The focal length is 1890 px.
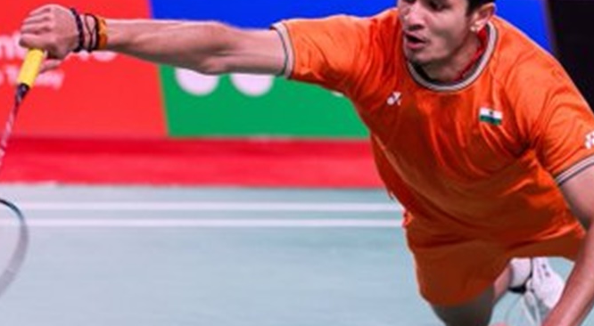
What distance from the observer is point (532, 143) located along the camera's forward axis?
5.20 m

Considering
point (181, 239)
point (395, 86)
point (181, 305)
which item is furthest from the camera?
point (181, 239)

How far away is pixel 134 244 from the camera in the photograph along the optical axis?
7991mm

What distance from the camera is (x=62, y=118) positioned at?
413 inches

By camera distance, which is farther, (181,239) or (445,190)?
(181,239)

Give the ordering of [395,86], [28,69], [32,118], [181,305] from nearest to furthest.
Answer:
[28,69], [395,86], [181,305], [32,118]

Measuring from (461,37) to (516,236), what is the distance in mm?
917

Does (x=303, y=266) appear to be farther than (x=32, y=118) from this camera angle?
No

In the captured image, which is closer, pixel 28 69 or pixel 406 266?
pixel 28 69

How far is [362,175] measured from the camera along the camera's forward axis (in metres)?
10.1

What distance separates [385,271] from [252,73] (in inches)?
105

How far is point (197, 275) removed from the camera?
7.43 metres

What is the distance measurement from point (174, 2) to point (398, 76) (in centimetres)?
549

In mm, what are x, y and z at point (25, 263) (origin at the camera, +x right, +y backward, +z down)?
(-1069, -7458, 395)

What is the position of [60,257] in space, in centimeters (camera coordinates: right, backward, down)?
(-96, -765, 38)

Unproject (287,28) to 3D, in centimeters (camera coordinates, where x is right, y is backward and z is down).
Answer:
(-3, -514, -37)

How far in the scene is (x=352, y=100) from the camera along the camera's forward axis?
5368 mm

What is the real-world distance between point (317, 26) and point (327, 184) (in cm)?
460

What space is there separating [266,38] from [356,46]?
0.33 metres

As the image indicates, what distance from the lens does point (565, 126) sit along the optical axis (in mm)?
5059

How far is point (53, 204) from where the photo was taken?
8802 mm

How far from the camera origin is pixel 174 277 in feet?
24.2

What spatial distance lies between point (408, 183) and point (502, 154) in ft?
1.39
